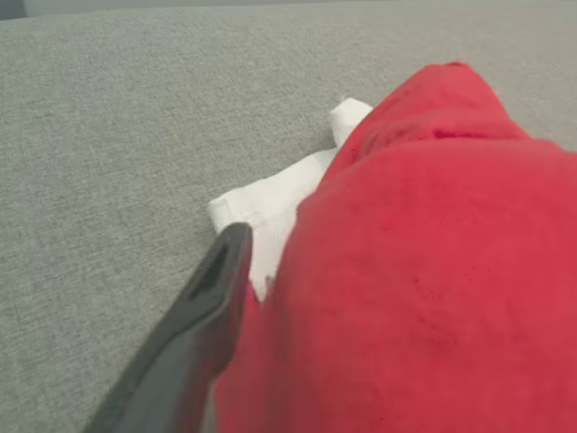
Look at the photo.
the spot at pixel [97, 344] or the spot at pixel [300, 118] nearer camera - The spot at pixel [97, 344].
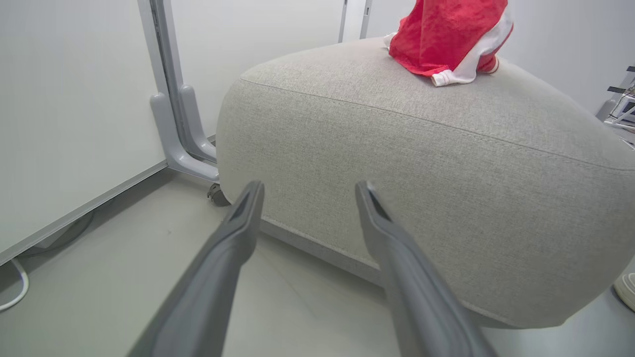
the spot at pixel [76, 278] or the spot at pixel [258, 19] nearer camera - The spot at pixel [76, 278].
